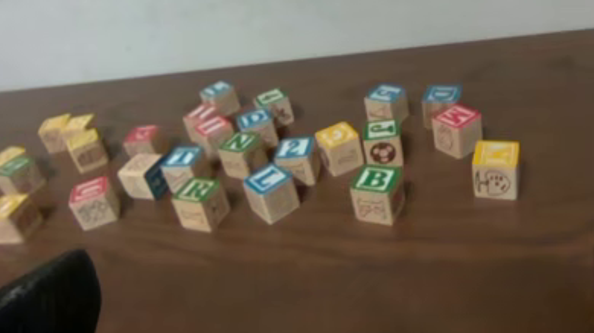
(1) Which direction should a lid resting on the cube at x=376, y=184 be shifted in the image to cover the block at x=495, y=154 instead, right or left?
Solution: right
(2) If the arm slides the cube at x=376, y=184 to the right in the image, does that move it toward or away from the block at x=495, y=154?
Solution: toward
